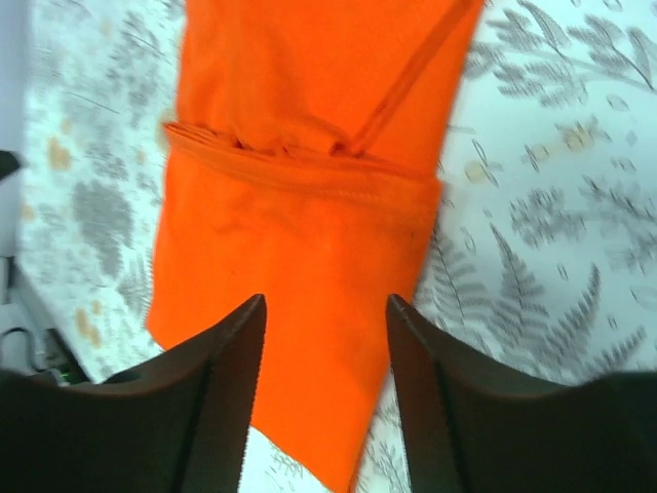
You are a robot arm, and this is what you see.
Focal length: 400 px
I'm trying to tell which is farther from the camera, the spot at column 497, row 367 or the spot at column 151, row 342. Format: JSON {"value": "spot at column 151, row 342"}
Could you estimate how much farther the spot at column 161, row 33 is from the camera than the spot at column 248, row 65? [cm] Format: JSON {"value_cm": 9.5}
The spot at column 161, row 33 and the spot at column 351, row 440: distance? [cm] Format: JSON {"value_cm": 34.6}
